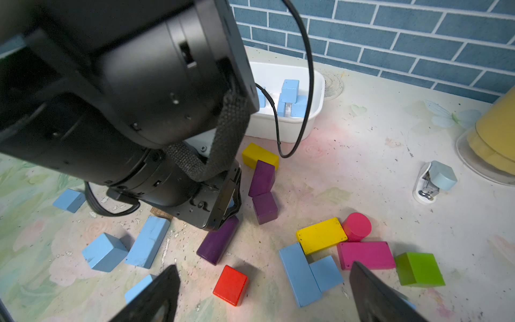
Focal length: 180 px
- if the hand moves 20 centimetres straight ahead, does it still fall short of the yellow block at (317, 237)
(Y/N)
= N
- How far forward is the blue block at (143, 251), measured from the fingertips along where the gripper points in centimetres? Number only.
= 10.2
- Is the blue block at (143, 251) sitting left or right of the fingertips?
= left
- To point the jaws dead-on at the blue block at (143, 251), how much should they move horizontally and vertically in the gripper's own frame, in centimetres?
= left by 15.4, down by 10.9
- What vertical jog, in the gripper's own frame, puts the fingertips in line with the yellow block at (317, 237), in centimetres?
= down by 9.5
